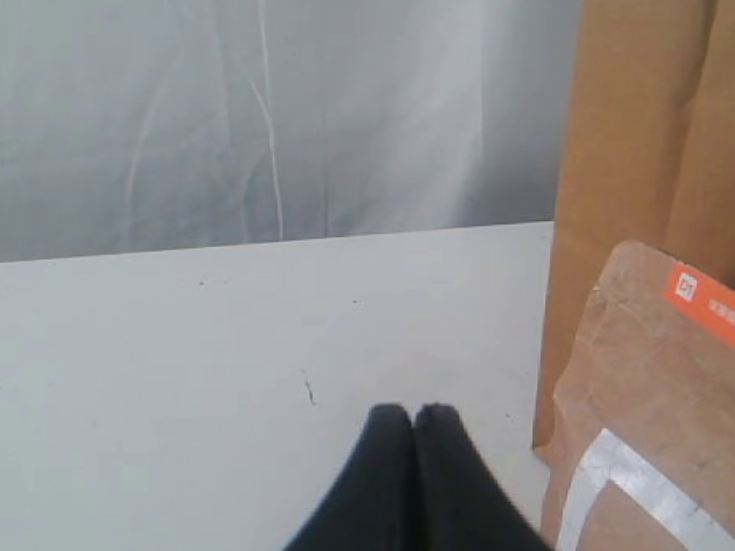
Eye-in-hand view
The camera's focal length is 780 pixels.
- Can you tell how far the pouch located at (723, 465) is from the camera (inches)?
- I'd estimate 9.8 in.
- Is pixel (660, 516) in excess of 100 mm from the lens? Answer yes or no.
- Yes
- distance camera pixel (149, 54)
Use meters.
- 0.752 m or so.
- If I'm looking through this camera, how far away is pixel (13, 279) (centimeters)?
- The depth is 68.0 cm.
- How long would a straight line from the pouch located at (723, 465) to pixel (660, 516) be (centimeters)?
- My estimate is 2.9 cm.
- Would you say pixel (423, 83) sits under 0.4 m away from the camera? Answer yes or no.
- No
